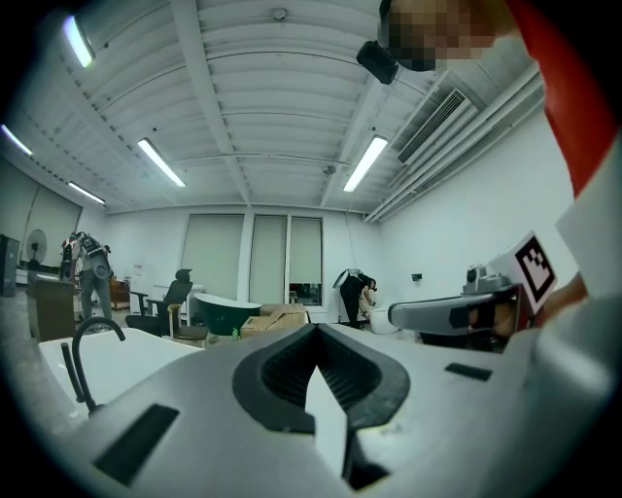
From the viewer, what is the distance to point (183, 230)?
2900 mm

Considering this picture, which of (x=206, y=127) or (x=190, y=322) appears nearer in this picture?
(x=206, y=127)

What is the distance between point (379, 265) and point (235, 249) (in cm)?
345.8

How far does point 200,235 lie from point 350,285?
3.659 metres

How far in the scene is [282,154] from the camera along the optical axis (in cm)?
207.2

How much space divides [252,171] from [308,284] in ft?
8.485

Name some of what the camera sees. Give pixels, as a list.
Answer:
- faucet [80, 369]
- tub [117, 355]

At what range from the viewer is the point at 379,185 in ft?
9.150

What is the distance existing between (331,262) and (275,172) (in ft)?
7.293

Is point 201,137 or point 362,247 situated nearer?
point 201,137

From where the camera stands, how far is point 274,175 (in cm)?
257.9

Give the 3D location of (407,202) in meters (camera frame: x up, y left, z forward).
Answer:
(0.931, -1.930, 2.616)

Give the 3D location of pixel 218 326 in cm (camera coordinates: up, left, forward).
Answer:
(-133.5, 161.9, 208.2)

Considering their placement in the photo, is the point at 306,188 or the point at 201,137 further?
the point at 306,188

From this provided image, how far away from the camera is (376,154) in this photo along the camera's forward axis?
166.9cm

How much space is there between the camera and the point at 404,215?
2.789 meters

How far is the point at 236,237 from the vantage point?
318.3cm

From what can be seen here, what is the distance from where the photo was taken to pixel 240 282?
290.5cm
